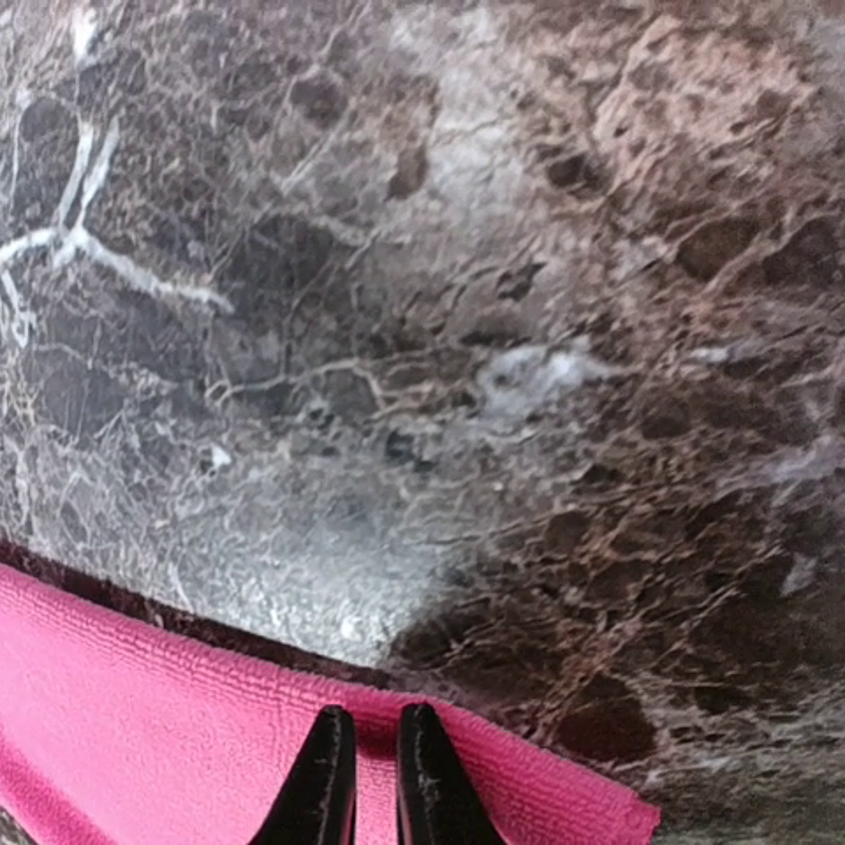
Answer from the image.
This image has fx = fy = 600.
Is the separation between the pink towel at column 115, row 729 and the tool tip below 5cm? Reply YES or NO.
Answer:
NO
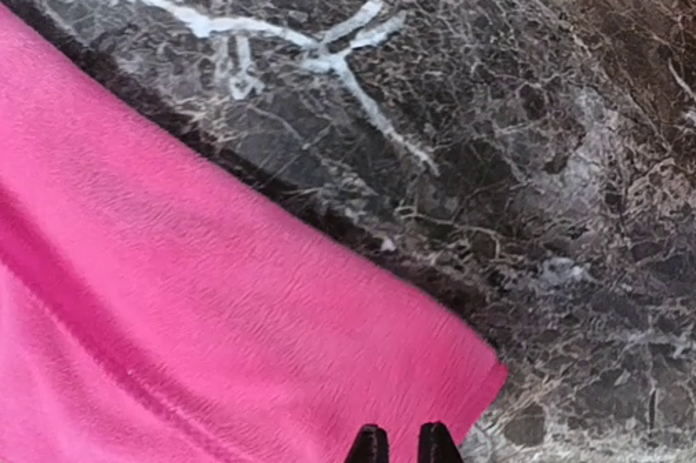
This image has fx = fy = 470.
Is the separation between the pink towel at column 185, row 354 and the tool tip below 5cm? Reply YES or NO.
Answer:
NO
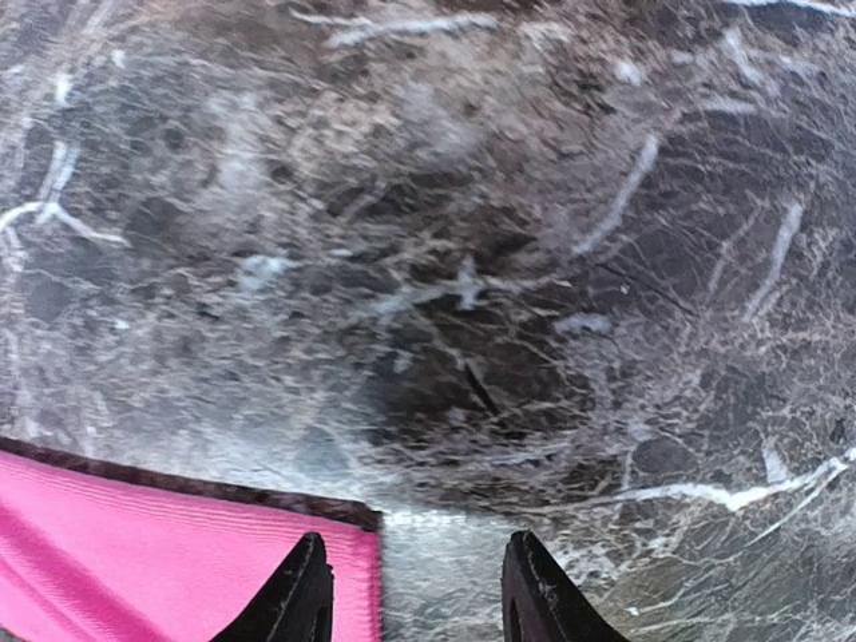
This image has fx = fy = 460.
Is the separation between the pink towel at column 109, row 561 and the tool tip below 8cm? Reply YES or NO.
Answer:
NO
